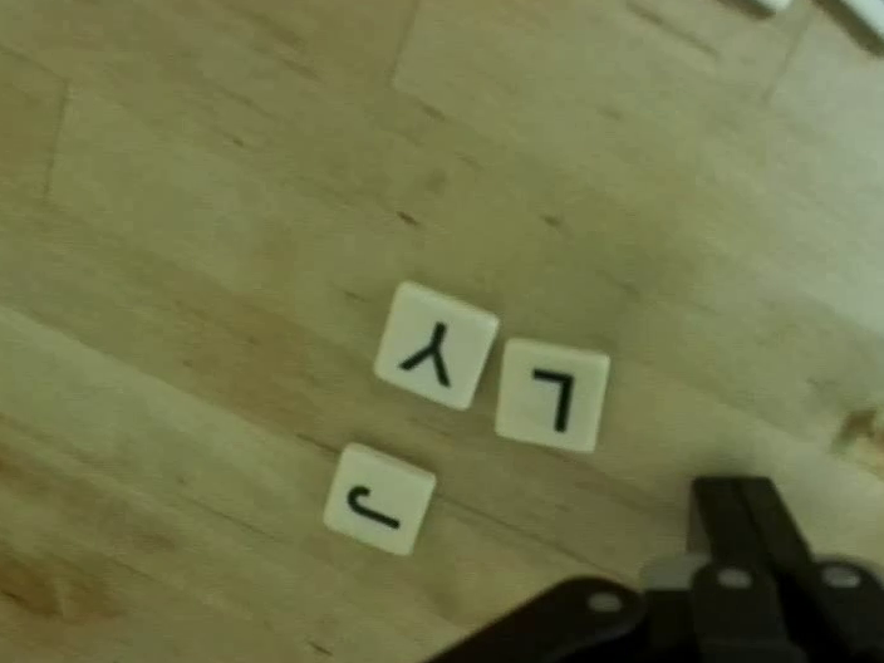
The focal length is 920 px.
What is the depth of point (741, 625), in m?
0.115
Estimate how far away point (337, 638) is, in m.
0.200
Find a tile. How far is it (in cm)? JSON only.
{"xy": [440, 330], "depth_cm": 16.4}
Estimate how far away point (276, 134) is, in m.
0.157
